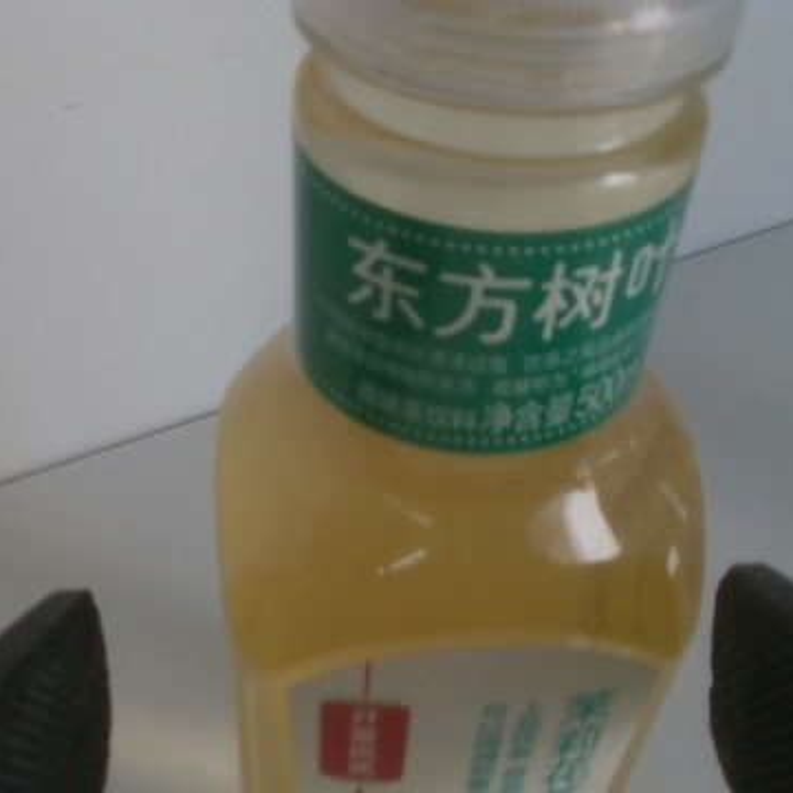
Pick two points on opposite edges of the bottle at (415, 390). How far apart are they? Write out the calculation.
True size: about 14.7 cm
Endpoints: (236, 379), (675, 408)
Apparent size = sqrt((675 - 236)^2 + (408 - 379)^2) = 440 px
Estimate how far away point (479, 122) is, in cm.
32.5
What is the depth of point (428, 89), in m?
0.306
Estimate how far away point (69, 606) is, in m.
0.108
